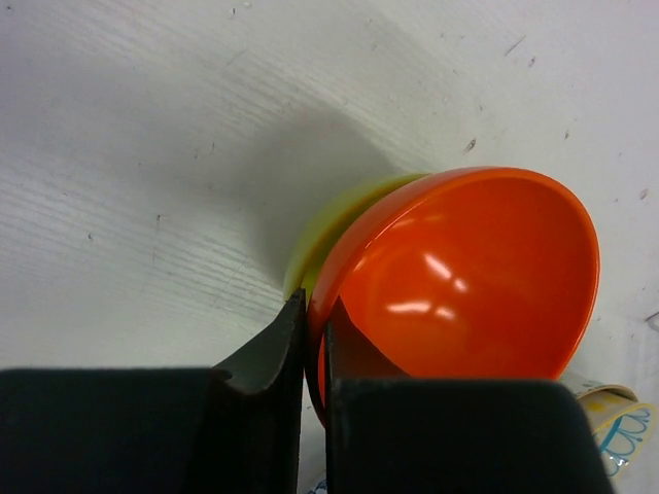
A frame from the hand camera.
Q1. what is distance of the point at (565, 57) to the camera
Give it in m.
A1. Depth: 0.221 m.

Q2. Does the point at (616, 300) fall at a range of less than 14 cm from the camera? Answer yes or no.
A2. No.

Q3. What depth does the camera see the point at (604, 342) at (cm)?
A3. Maybe 34.1 cm.

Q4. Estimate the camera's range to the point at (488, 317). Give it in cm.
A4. It's about 17.8 cm away.

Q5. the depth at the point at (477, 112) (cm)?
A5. Roughly 21.5 cm.

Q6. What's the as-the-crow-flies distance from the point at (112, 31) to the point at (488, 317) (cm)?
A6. I get 19.1 cm.

